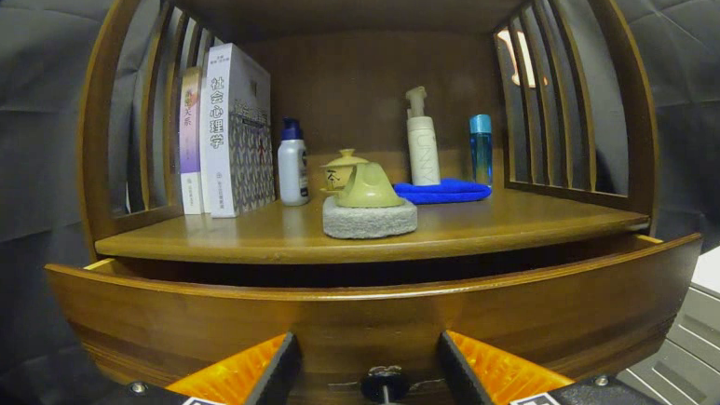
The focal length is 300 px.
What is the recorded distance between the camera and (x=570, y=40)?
26.3 cm

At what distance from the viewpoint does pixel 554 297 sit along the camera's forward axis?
0.451ft

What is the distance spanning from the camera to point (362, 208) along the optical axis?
0.729ft

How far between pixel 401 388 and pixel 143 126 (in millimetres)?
387

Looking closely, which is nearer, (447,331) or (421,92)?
(447,331)

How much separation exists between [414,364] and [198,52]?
0.521 metres

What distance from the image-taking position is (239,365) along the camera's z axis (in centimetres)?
10.6

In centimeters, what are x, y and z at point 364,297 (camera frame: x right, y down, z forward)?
(0.2, 5.2, 14.0)

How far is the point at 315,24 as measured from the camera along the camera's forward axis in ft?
1.504

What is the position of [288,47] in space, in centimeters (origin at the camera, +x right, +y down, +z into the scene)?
(-13.8, -33.9, 50.2)

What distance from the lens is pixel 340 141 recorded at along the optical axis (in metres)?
0.526

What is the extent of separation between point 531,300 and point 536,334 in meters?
0.031

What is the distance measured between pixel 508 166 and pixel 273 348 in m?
0.515

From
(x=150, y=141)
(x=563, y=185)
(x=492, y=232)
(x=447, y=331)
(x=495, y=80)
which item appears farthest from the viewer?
(x=495, y=80)

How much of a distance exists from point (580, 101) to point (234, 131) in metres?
0.425

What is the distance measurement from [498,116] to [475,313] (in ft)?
1.646

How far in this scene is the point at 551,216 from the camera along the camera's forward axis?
24.4 cm

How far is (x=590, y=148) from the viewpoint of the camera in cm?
28.0

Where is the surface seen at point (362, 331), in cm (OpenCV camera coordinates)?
(0.1, 7.5, 14.2)

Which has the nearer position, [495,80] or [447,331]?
[447,331]

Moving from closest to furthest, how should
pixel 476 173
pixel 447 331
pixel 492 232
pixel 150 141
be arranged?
pixel 447 331 < pixel 492 232 < pixel 150 141 < pixel 476 173

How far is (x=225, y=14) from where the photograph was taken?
0.365 meters
